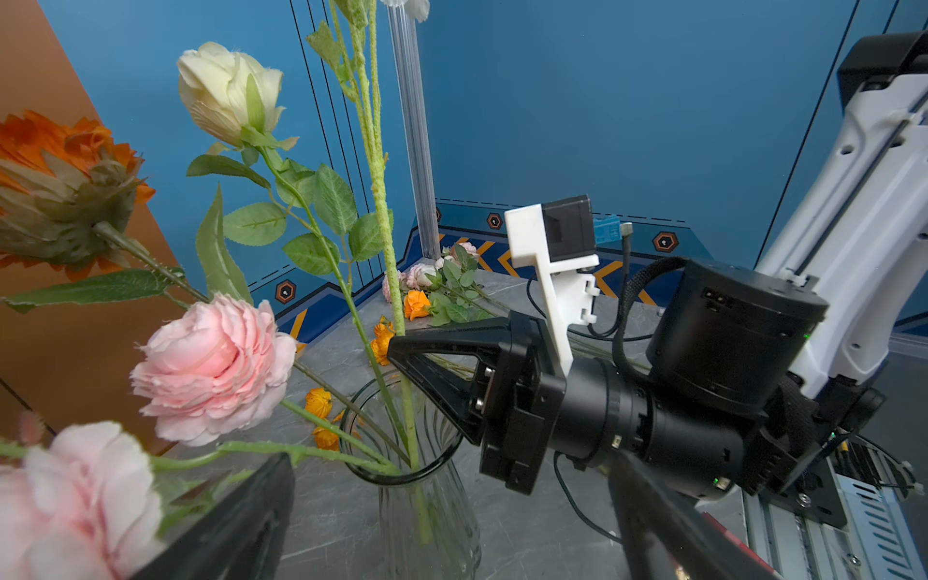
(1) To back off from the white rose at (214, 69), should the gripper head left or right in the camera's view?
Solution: right
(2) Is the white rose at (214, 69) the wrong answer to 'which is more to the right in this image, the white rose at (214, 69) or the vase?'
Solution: yes
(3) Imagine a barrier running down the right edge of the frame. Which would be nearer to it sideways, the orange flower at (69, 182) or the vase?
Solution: the vase
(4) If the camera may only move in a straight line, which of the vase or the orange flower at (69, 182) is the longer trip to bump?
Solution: the vase
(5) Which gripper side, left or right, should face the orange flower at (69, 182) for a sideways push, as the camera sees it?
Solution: left
